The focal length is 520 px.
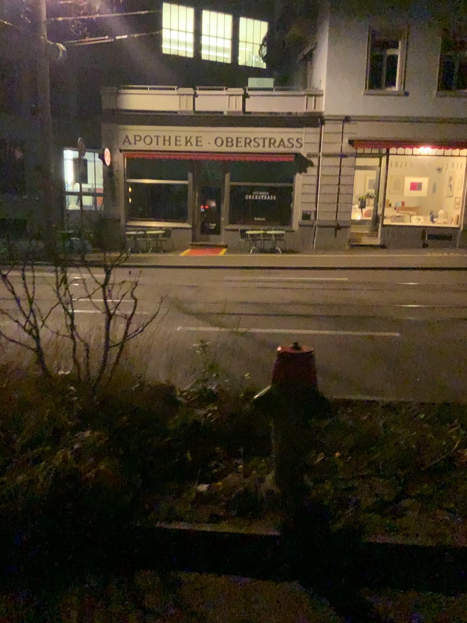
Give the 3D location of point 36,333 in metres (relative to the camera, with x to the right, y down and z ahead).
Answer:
(-1.12, 0.16, 2.97)

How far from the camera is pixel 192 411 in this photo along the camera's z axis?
323 centimetres

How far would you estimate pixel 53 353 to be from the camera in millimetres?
3342

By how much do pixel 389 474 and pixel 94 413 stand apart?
1.66 metres

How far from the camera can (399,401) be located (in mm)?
3525

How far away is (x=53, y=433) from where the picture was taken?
2.92m

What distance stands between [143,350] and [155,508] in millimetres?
1270

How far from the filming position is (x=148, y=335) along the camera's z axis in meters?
3.53

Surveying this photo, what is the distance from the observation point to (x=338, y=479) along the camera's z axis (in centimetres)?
263

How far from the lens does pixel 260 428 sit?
296 centimetres

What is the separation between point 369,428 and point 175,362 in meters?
1.32

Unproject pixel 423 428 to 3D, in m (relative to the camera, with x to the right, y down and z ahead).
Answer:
(1.16, 0.75, 3.14)

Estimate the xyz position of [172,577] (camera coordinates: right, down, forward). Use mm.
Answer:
(-246, 1120, 2135)

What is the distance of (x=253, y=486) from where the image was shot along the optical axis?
2545mm

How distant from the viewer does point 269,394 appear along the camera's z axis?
2400 mm
